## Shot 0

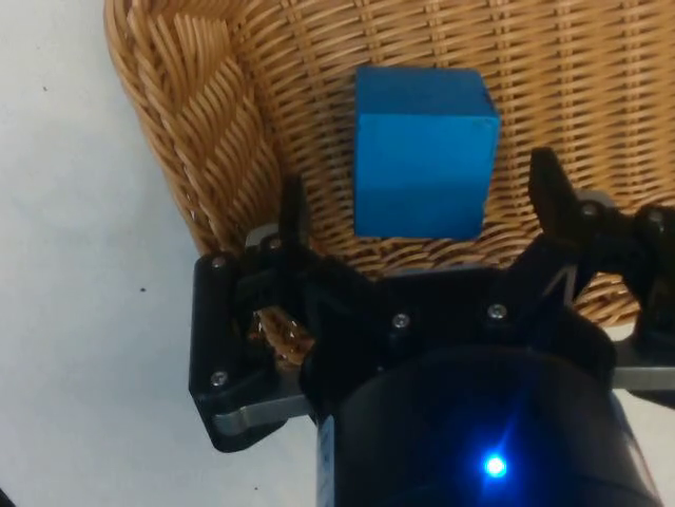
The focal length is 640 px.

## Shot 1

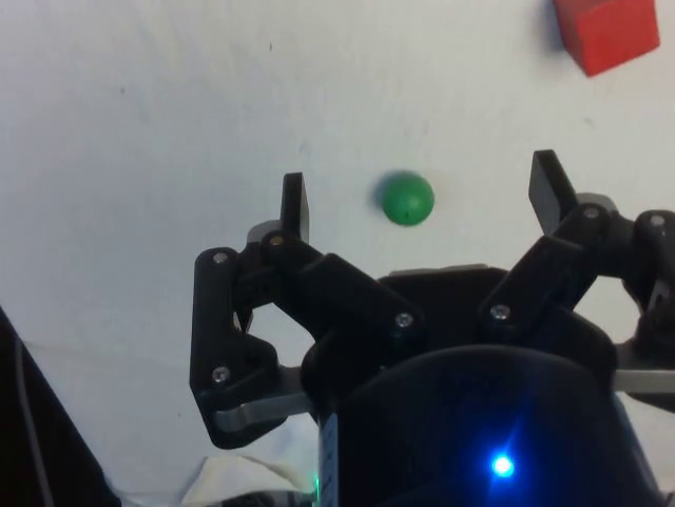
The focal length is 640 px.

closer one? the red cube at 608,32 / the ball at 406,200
the red cube
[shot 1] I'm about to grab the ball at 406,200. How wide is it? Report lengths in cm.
4.1cm
